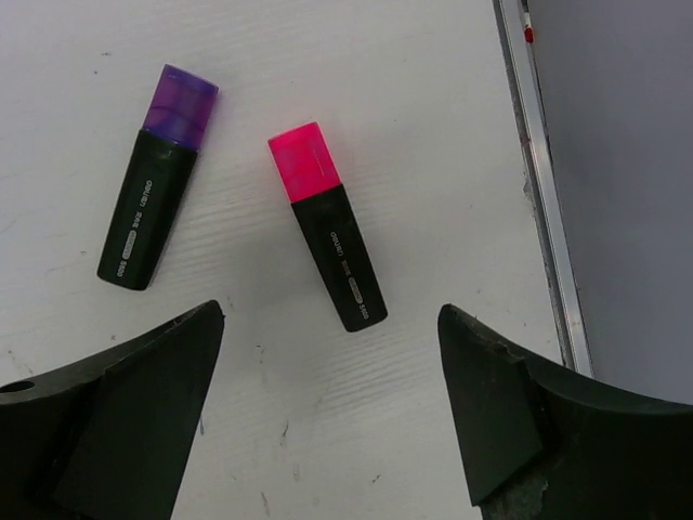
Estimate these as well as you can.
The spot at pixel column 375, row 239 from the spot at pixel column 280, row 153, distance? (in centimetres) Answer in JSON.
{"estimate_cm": 6.6}
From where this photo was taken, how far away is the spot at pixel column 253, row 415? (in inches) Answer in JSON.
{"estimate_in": 9.1}
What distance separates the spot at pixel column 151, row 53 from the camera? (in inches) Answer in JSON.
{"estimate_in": 7.8}
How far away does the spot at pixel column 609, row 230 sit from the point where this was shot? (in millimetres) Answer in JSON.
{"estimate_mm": 226}
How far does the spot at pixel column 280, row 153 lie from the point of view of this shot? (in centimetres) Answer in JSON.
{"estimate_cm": 20.1}
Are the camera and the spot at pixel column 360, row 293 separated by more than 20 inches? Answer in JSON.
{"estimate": false}
